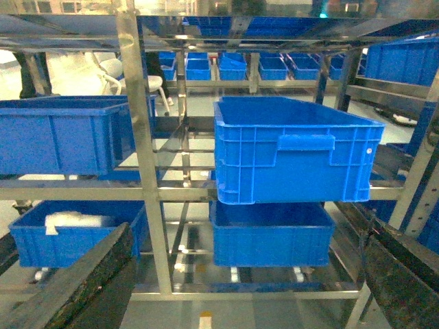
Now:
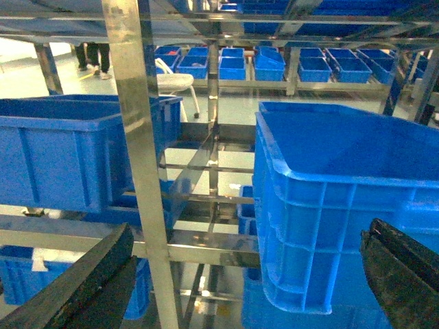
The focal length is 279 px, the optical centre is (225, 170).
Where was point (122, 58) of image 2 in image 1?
[128, 67]
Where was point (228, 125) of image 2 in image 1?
[196, 117]
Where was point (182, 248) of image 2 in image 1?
[167, 190]
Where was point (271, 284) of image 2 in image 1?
[221, 192]
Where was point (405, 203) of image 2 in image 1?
[281, 136]
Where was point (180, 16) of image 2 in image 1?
[156, 37]
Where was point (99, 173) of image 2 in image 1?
[106, 145]
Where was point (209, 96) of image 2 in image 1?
[178, 95]
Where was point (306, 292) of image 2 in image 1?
[239, 191]
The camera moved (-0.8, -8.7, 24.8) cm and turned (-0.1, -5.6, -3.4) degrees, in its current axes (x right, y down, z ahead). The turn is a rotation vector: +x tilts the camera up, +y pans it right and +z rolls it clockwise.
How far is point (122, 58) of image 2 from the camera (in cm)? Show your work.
Same point in image 1: (128, 67)
Lens distortion: small
Without the rotation = (128, 67) rotated by (0.1, 5.6, 3.4) degrees = (164, 65)
Shift in x = 164 - 122 = 42 px
Pixels from centre = 164 - 225 = -61 px
Depth = (focal length × move right - pixels from centre × move ahead) / shift = (279 × (-0.8) - (-61) × 24.8) / 42 = (-223.2 - (-1512.8)) / 42 = 1289.6 / 42 = 30.7 cm
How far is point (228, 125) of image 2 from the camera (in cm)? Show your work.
Same point in image 1: (196, 117)
Lens distortion: small
Without the rotation = (196, 117) rotated by (0.1, 5.6, 3.4) degrees = (227, 116)
Shift in y = 116 - 125 = -9 px, too small to triangulate
Estimated depth ≈ 116.8 cm
